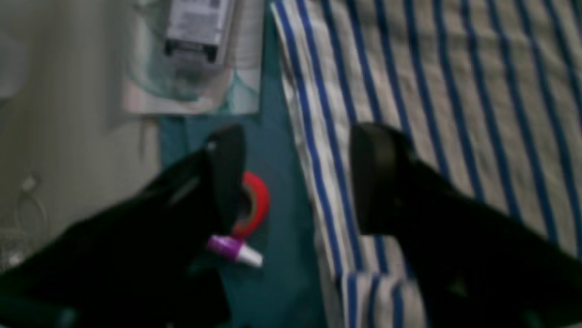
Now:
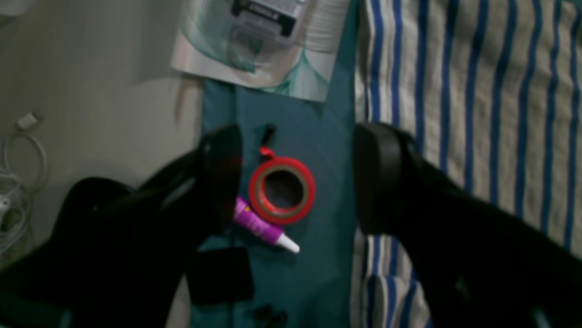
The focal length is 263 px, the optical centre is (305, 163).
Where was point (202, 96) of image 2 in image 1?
[159, 132]
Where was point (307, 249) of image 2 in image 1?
[272, 259]
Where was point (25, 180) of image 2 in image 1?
[31, 236]
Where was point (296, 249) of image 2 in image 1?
[258, 261]
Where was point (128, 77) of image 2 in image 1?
[100, 129]
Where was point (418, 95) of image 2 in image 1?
[343, 84]
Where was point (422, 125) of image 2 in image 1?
[354, 112]
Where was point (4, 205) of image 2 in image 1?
[18, 259]
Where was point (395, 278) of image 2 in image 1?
[359, 274]
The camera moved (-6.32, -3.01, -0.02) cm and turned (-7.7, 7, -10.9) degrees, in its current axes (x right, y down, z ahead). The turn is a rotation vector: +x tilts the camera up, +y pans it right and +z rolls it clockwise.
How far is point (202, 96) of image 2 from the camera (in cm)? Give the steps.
Same point in image 1: (159, 132)
Lens distortion: small
Without the rotation = (159, 132) rotated by (7.7, -7, 10.9) degrees = (121, 58)
Parallax in x = 121 − 202 = -81 px
Pixels from centre = 121 − 305 = -184 px
Depth = (focal length × move right − pixels from centre × move ahead) ÷ parallax = (263 × (-6.32) − (-184) × (-0.02)) ÷ (-81) = (-1662.16 − 3.68) ÷ (-81) = -1665.84 ÷ (-81) = 20.6 cm
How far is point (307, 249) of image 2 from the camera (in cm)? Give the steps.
Same point in image 1: (272, 259)
Lens distortion: small
Without the rotation = (272, 259) rotated by (7.7, -7, 10.9) degrees = (226, 212)
Parallax in x = 226 − 307 = -81 px
Pixels from centre = 226 − 305 = -79 px
Depth = (focal length × move right − pixels from centre × move ahead) ÷ parallax = (263 × (-6.32) − (-79) × (-0.02)) ÷ (-81) = (-1662.16 − 1.58) ÷ (-81) = -1663.74 ÷ (-81) = 20.5 cm
